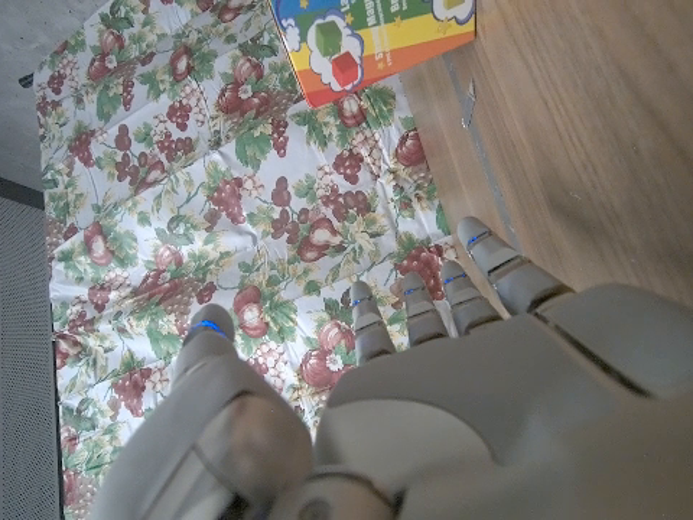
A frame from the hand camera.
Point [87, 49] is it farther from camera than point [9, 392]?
No.
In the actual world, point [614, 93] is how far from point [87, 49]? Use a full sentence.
As the crow flies, point [614, 93] to point [87, 49] is 110.3 cm.
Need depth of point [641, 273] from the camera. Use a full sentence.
Seen from the camera, point [641, 273] lies at a depth of 13.1 cm.
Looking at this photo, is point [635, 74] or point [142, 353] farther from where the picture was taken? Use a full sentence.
Seen from the camera, of point [635, 74] and point [142, 353] the further one is point [142, 353].
